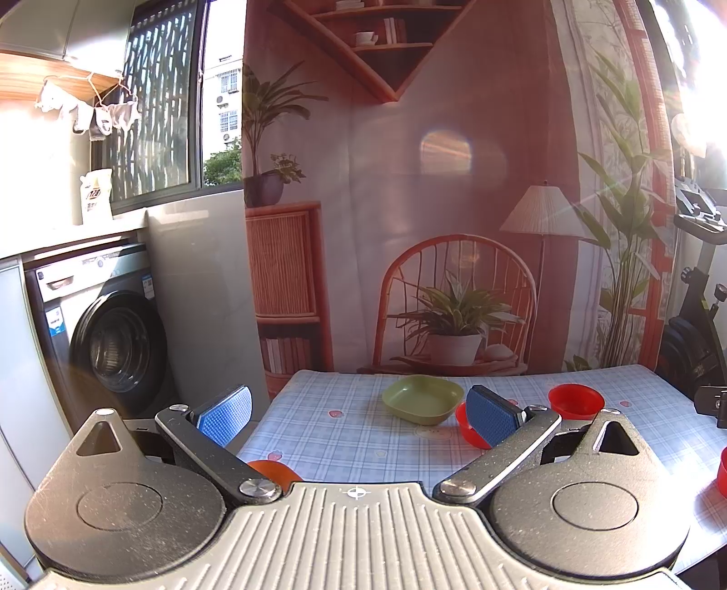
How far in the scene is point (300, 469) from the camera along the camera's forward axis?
0.478 metres

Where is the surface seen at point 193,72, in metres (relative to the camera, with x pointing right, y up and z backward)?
(-0.733, 1.051, -1.122)

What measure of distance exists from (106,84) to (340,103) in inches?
56.10

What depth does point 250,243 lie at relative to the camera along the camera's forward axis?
828 millimetres

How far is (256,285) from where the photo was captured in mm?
857

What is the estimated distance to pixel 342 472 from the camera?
47.2 centimetres

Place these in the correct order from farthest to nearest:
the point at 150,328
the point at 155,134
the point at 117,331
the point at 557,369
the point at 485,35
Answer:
the point at 155,134
the point at 150,328
the point at 117,331
the point at 557,369
the point at 485,35

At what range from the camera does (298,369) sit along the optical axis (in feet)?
2.963

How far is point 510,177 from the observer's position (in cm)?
69.8

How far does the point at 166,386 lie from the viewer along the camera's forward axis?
1.351m

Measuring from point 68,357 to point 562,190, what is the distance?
1.534 meters

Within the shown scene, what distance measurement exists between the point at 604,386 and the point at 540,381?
16.3 cm

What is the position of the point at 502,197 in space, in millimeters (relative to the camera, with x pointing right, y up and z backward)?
(340, 257, -715)

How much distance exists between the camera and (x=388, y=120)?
0.704 m

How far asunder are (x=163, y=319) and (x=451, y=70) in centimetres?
144.4

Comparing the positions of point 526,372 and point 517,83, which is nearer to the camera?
point 517,83

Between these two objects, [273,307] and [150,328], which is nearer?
[273,307]

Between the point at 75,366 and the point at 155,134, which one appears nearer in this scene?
the point at 75,366

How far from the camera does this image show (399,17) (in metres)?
0.611

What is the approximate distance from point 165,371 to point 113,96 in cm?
153.4

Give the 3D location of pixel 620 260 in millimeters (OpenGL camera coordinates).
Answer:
(708, 126, -705)

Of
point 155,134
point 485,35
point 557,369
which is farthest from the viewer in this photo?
point 155,134
